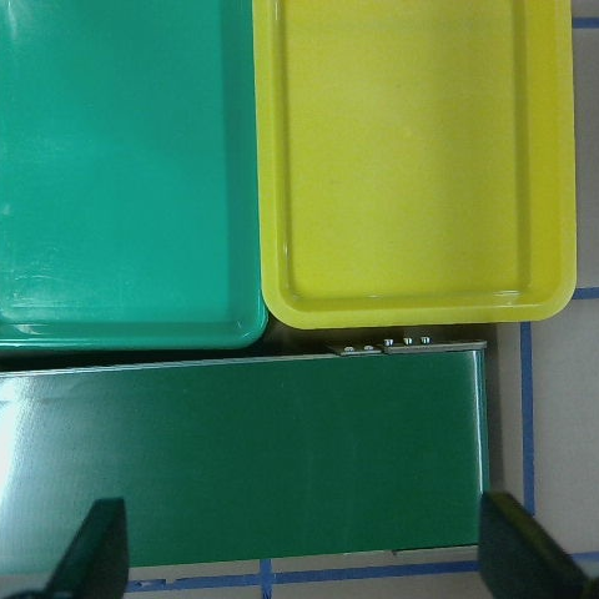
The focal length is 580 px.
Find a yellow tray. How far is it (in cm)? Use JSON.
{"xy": [418, 136], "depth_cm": 50.6}
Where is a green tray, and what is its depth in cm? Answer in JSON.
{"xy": [107, 219], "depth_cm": 49.6}
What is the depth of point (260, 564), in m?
0.51
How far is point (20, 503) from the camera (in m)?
0.43
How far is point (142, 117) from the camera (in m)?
0.49
